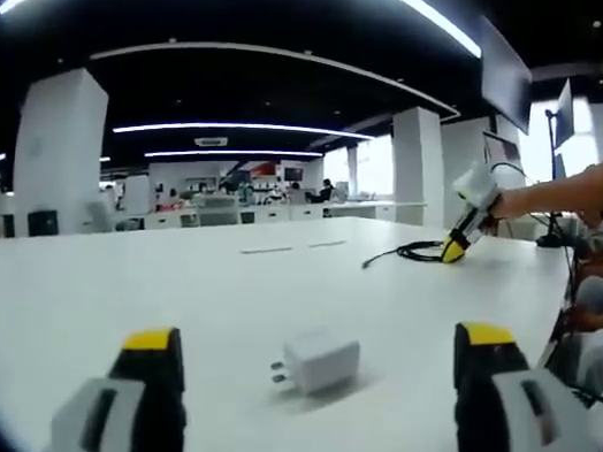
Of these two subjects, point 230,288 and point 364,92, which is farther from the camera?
point 364,92

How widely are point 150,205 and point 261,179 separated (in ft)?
13.12

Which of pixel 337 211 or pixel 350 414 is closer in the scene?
pixel 350 414

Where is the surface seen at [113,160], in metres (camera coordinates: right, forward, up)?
(-5.332, 5.088, 1.766)

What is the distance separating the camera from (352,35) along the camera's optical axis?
2218 millimetres

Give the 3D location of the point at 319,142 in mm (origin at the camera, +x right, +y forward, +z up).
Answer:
(453, 6058, 2195)

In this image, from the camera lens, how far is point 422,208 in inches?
165.94

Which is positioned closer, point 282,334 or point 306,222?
point 282,334

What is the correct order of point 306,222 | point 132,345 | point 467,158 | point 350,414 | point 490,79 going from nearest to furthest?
point 132,345
point 350,414
point 490,79
point 306,222
point 467,158

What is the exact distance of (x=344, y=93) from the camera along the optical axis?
3961 millimetres

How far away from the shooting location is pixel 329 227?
105.0cm

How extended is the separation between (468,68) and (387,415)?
170.82 inches

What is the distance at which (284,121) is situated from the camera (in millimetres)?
5174

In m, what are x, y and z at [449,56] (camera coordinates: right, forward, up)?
(2.101, 2.347, 2.433)

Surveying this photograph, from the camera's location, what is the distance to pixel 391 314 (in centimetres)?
26.4

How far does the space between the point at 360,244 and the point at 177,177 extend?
6.27 m

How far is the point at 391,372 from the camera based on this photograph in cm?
16.4

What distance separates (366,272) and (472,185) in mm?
255

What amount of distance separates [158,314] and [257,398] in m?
0.19

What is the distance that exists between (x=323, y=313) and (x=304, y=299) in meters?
0.05

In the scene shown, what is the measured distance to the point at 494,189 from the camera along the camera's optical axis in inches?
12.70

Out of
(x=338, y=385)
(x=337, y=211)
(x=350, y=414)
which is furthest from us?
(x=337, y=211)

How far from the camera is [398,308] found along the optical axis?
0.28 metres
